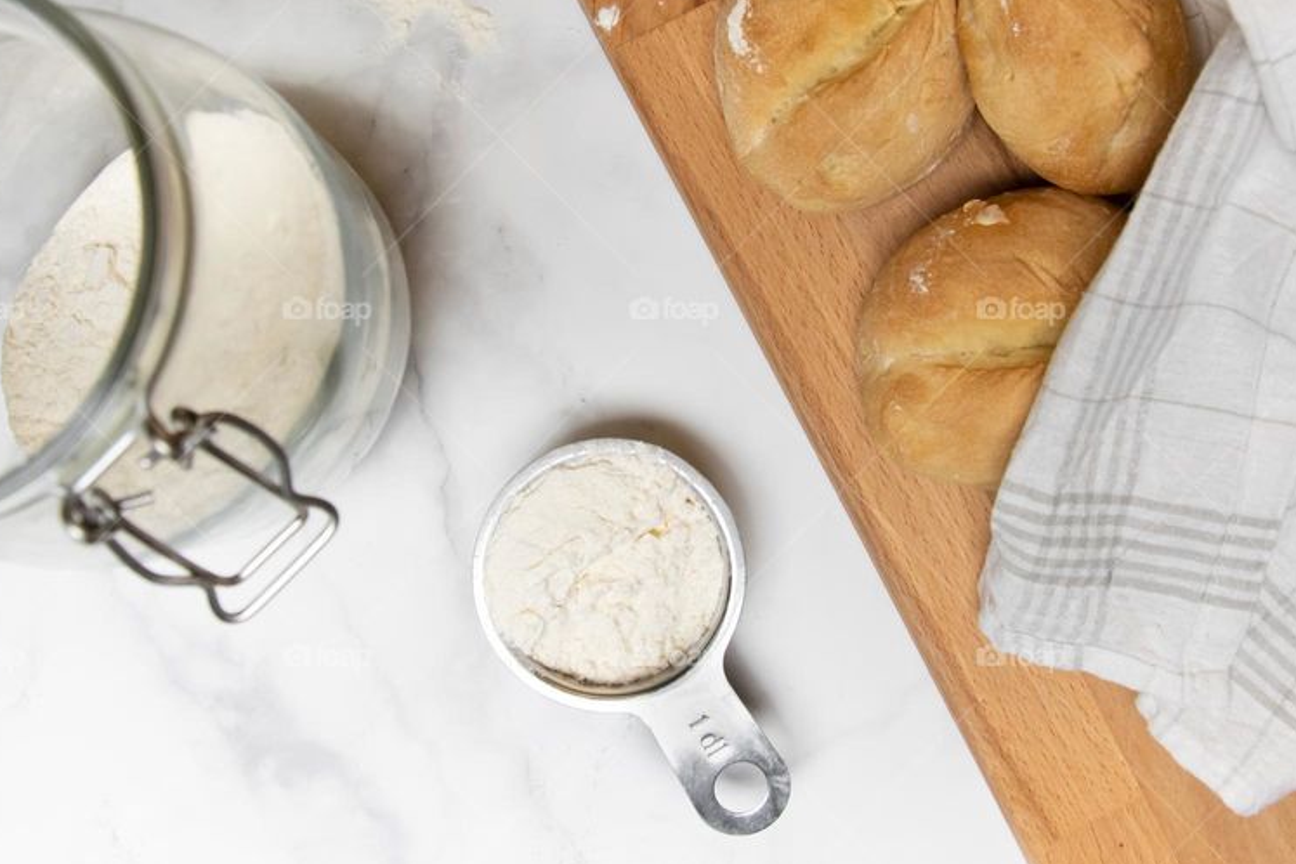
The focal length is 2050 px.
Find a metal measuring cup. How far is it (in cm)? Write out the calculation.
Location: (677, 689)
Opposite edges: (542, 457), (760, 828)
Size in the image = √((760 − 542)² + (828 − 457)²) = 430 px
Real size ≈ 10.6 cm
Depth = focal length × real size / size in the image = 2050 × 10.6 / 430 = 50.5 cm
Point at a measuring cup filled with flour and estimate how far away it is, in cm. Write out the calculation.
Location: (632, 613)
Opposite edges: (538, 460), (764, 828)
Size in the image = √((764 − 538)² + (828 − 460)²) = 432 px
Real size ≈ 10.7 cm
Depth = focal length × real size / size in the image = 2050 × 10.7 / 432 = 50.8 cm
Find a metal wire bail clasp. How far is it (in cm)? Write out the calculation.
Location: (188, 571)
Opposite edges: (63, 502), (337, 526)
Size in the image = √((337 − 63)² + (526 − 502)²) = 275 px
Real size ≈ 5.2 cm
Depth = focal length × real size / size in the image = 2050 × 5.2 / 275 = 38.8 cm
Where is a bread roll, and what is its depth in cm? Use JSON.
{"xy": [1066, 40], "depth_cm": 45.7}
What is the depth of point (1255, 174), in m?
0.46
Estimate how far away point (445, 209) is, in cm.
53.6
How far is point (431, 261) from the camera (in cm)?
53.6
